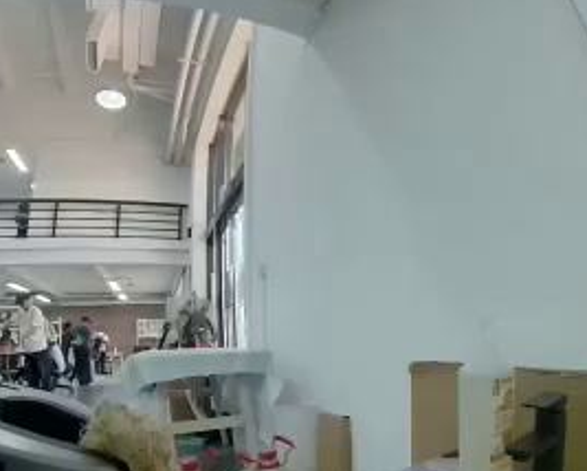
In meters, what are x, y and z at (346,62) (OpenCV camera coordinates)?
(0.216, -0.776, 1.476)

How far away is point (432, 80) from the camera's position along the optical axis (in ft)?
3.15

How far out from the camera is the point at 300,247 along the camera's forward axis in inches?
65.78

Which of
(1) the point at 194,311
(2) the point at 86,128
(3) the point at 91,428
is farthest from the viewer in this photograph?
(2) the point at 86,128

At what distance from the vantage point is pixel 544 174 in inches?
23.57

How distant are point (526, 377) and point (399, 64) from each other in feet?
3.47

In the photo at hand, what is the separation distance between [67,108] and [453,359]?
272.22 inches

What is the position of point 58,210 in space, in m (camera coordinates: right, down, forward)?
(-4.320, -0.665, 5.763)

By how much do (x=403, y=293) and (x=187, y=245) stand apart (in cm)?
595.2

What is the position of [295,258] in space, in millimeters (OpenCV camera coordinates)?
(10, 116, 1720)

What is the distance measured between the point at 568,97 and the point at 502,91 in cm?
17.8

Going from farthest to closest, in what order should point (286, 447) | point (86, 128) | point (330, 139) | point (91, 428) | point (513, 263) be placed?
1. point (86, 128)
2. point (330, 139)
3. point (286, 447)
4. point (513, 263)
5. point (91, 428)

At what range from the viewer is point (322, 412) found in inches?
48.45

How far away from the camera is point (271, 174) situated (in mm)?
2211

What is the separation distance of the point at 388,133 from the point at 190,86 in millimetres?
4967

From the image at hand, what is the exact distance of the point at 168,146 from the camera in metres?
6.30

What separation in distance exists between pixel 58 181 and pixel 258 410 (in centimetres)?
621.3

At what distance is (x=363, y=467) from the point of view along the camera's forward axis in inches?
37.75

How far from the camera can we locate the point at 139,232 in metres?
6.24

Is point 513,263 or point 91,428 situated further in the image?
point 513,263

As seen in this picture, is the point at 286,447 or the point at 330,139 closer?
the point at 286,447

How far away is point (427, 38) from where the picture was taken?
997 millimetres

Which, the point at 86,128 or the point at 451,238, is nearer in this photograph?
the point at 451,238
